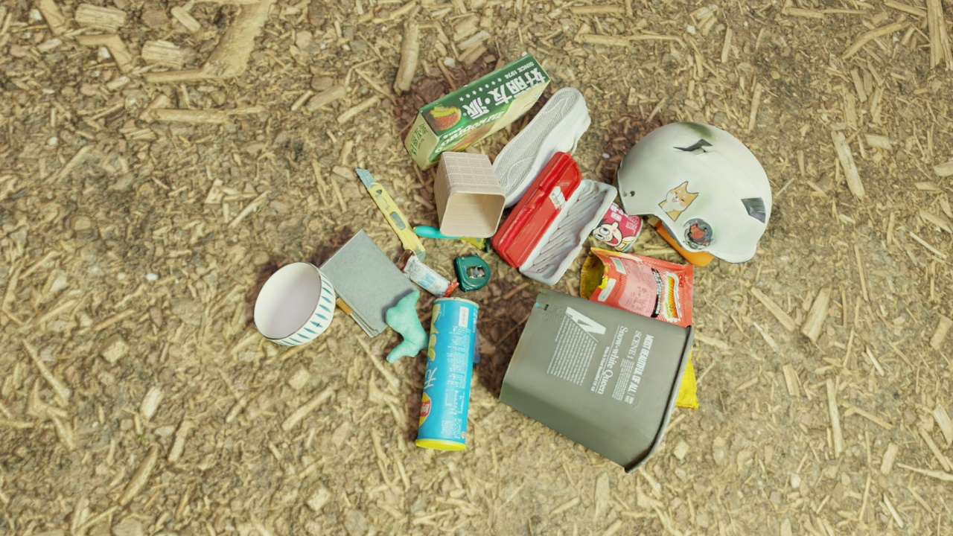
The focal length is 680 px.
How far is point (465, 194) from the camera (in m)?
1.017
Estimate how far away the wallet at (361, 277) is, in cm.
100.5
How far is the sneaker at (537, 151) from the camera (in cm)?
115.5
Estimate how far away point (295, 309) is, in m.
0.909
